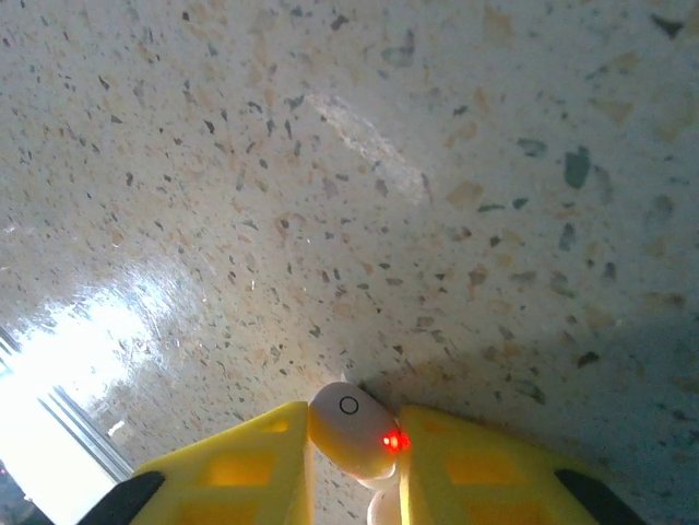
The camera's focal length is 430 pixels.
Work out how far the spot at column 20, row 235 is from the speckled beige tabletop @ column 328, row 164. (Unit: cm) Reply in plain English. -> The estimated distance from the speckled beige tabletop @ column 328, row 164 to the spot at column 20, row 235 is 14.9 centimetres.
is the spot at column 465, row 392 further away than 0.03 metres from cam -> yes
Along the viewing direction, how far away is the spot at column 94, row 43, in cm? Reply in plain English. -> The distance from the camera to the spot at column 94, row 43 is 8.7 centimetres.
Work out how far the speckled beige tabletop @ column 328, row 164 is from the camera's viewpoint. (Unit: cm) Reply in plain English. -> From the lens, the speckled beige tabletop @ column 328, row 164 is about 7.1 centimetres away.
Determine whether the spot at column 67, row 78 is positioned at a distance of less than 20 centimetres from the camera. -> yes
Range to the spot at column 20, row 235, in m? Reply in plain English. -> Seen from the camera, the spot at column 20, row 235 lies at a depth of 0.159 metres.
